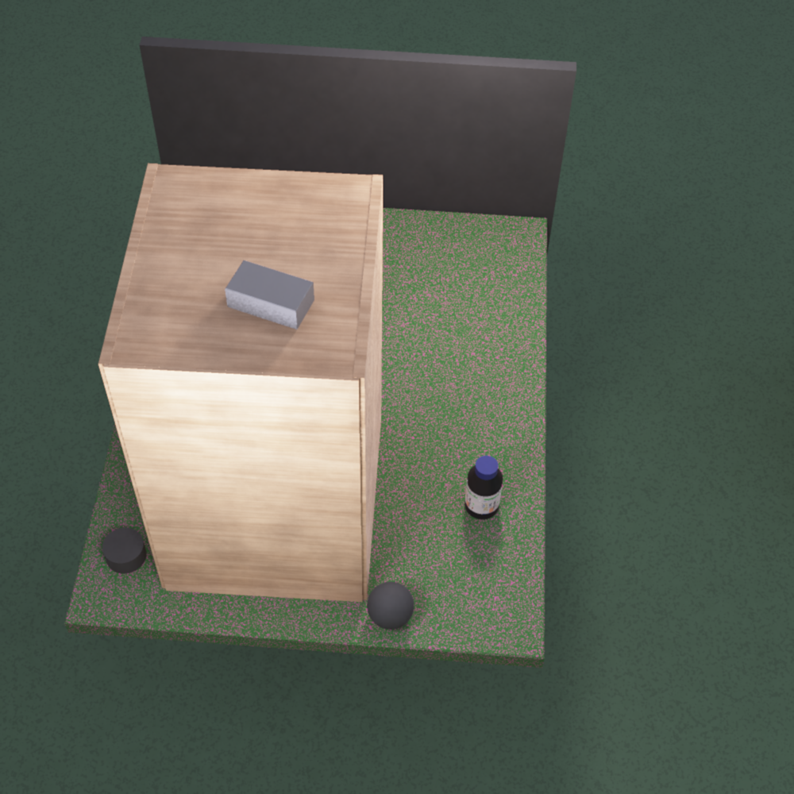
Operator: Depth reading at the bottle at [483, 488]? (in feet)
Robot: ~5.5 feet.
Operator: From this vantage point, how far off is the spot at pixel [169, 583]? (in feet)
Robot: ~5.4 feet.
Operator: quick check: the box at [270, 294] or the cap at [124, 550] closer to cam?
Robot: The box.
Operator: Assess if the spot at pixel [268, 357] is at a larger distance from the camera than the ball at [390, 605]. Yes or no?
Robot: No.
